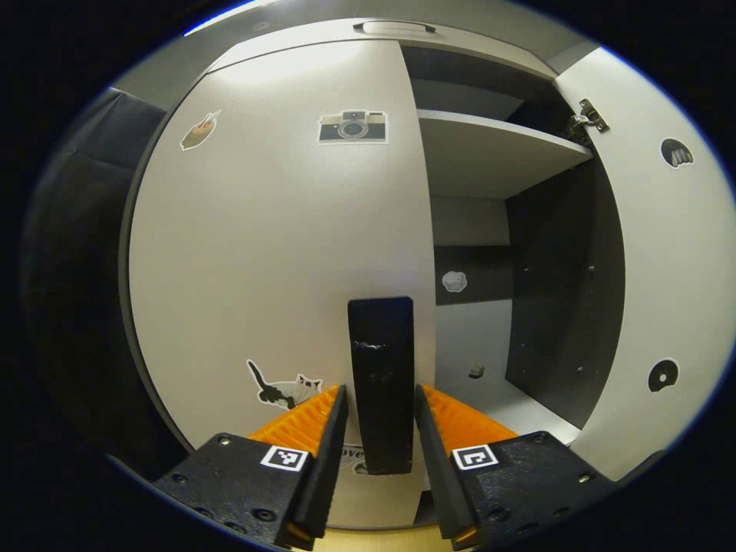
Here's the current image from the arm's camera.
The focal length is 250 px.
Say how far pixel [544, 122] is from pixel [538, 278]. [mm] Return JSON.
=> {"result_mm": 299}
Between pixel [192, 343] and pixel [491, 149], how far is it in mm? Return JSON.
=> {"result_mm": 360}
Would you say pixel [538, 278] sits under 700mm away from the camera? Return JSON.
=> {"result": true}
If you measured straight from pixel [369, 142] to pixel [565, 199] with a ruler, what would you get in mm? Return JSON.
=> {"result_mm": 300}
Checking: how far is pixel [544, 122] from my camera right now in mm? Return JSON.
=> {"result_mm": 227}
